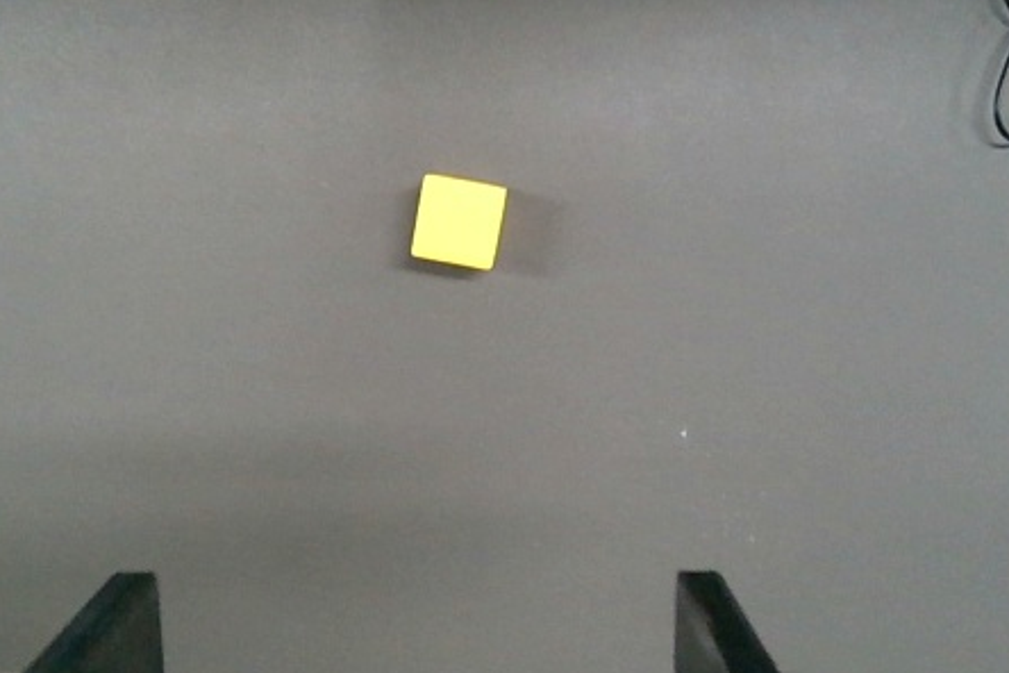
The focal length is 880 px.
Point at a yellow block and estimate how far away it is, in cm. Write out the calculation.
Pixel: (460, 210)
Endpoints: (451, 264), (466, 179)
Span in the image = sqrt((466 - 451)^2 + (264 - 179)^2) = 86 px
Real span ≈ 5.1 cm
Depth = focal length * real span / span in the image = 880 * 5.1 / 86 = 52.2 cm
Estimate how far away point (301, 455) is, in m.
0.599
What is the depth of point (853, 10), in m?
0.546
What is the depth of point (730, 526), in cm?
58.6
